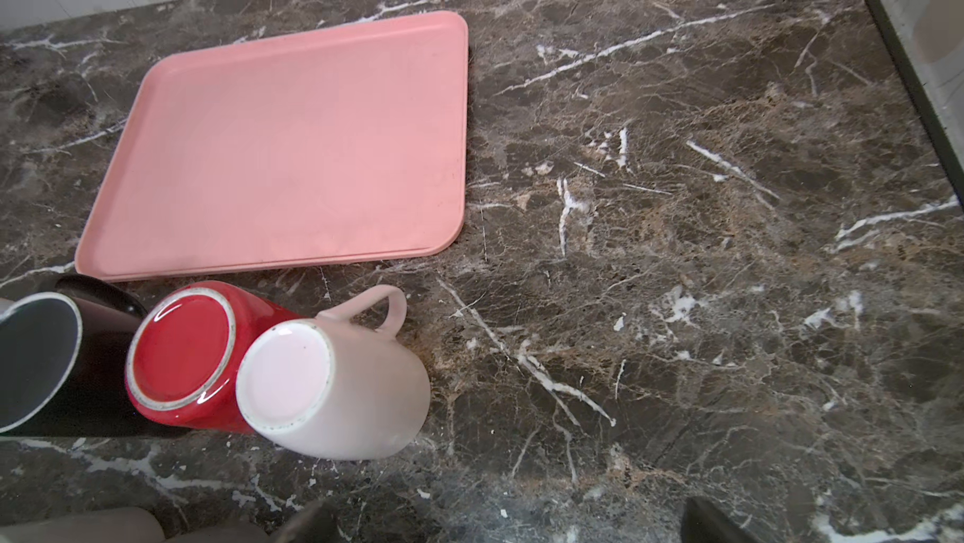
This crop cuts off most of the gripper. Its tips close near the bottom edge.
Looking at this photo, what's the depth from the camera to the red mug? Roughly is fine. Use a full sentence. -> Relative to the camera, the red mug sits at a depth of 211 mm.
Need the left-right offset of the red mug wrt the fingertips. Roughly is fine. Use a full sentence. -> Relative to the jaws, the side-to-side position of the red mug is 189 mm left.
